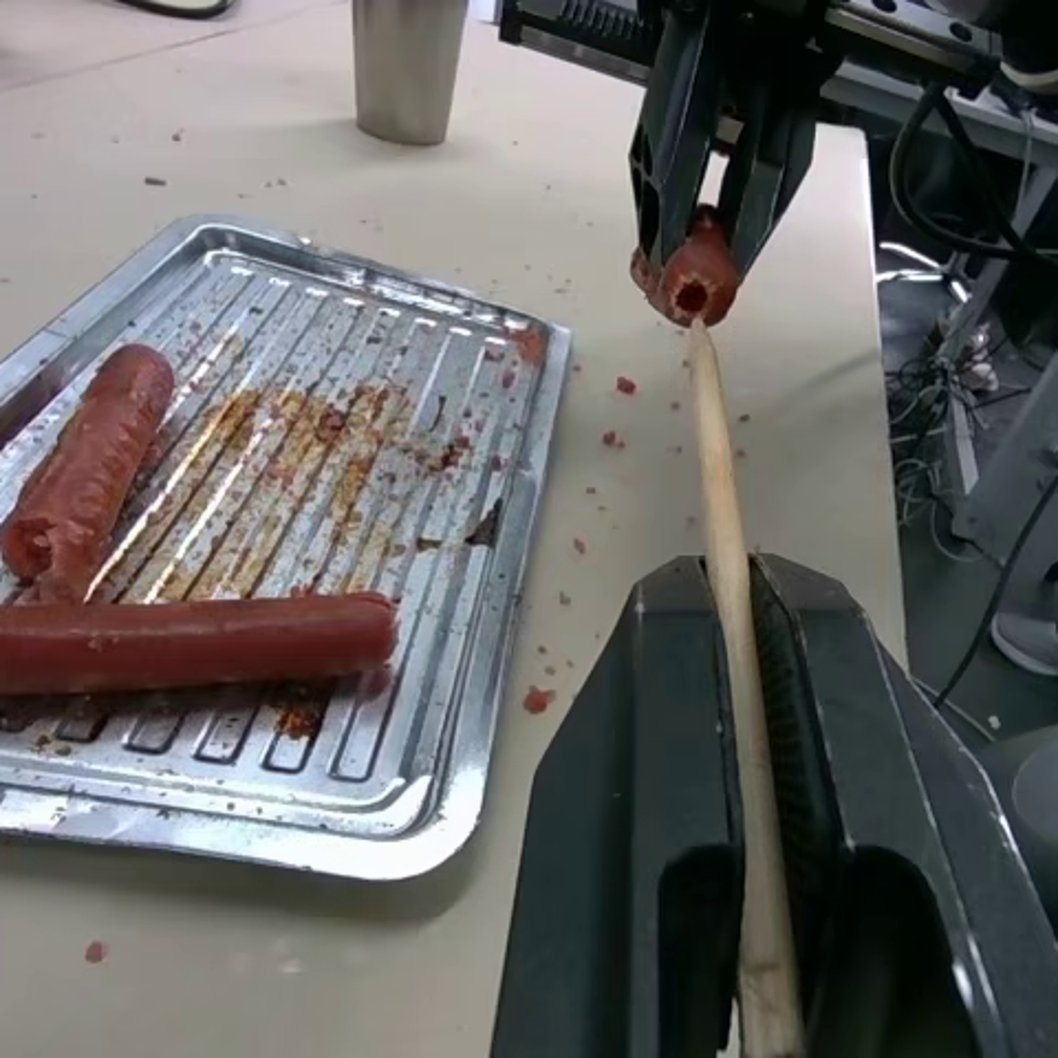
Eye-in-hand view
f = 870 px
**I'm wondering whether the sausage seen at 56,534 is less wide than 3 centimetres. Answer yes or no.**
yes

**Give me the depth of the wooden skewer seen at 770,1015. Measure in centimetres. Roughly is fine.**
Roughly 6 centimetres from the viewpoint.

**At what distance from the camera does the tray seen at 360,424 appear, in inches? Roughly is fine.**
The tray seen at 360,424 sits about 10 inches away.

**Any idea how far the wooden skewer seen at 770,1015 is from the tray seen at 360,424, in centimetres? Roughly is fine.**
The distance is about 23 centimetres.

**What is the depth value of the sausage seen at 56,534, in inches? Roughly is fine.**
The camera is 7 inches from the sausage seen at 56,534.

